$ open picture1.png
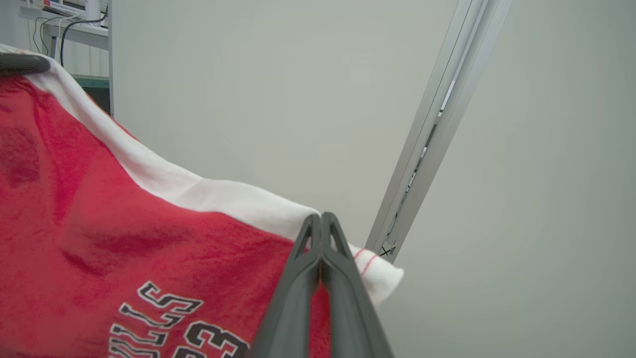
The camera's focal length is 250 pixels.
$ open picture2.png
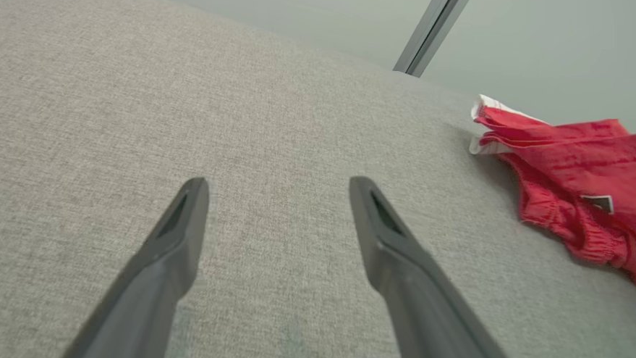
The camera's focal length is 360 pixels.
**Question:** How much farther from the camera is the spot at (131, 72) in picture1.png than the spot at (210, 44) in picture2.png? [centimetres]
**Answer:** 43.7

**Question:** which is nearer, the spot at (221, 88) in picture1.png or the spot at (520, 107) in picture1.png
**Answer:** spot at (520, 107) in picture1.png

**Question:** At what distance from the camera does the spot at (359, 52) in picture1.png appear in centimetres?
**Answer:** 46.2

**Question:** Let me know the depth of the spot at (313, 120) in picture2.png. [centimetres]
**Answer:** 26.3

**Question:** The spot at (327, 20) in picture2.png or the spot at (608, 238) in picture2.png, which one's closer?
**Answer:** spot at (608, 238) in picture2.png

